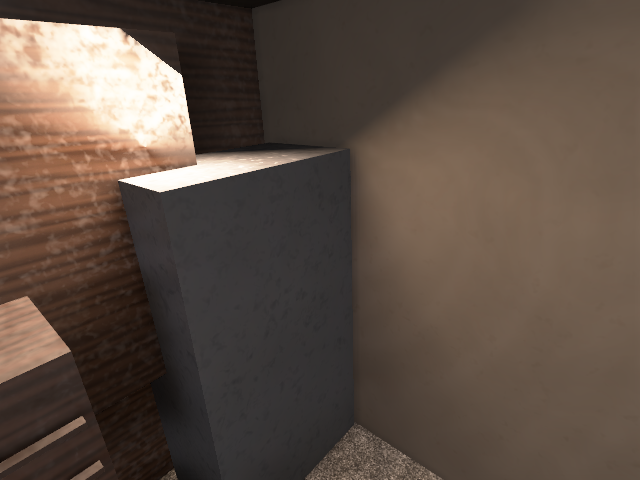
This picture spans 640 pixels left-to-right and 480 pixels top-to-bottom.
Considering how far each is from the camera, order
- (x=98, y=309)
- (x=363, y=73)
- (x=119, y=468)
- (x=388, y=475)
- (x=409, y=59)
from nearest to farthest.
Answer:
(x=98, y=309) < (x=409, y=59) < (x=363, y=73) < (x=119, y=468) < (x=388, y=475)

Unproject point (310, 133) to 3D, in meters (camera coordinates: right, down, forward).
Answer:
(-0.051, -0.575, 1.983)

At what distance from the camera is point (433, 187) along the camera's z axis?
1.61 metres

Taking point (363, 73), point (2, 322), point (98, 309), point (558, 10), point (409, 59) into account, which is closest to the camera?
point (2, 322)

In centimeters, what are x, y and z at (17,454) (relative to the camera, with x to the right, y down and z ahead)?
(-68.6, 48.6, 83.2)

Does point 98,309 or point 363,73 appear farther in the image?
point 363,73

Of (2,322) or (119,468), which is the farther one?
(119,468)

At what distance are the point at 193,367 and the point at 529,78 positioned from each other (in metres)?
1.61

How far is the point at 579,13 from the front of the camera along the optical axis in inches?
43.99

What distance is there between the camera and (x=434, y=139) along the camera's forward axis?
1.54 metres

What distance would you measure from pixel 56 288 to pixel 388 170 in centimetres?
141.2

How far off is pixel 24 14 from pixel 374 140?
1422 millimetres

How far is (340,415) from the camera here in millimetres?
2336

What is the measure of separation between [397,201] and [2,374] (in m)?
1.51

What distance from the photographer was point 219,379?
1.50 m

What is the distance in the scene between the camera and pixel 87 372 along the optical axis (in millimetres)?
1422

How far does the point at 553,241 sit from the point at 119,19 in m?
1.95

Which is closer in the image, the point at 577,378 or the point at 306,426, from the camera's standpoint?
the point at 577,378

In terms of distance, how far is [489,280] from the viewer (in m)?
1.57

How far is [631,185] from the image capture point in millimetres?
1162

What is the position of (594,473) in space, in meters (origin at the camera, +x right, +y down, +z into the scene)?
(1.142, 0.972, 1.528)

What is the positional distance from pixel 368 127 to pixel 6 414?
1.60 m

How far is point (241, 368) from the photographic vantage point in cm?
158.2
